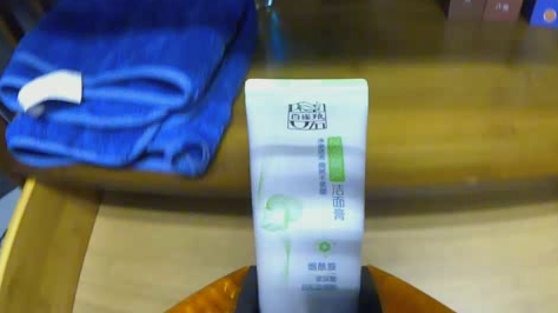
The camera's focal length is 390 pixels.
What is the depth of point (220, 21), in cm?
26.3
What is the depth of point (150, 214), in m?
0.350
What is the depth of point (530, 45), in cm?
30.1
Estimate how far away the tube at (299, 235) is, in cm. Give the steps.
Physical size: about 3.7 cm
Endpoints: (254, 235), (363, 235)
Apparent size = 363 - 254 = 109 px
Distance from the camera = focal length * physical size / apparent size = 390 * 3.7 / 109 = 13.2 cm
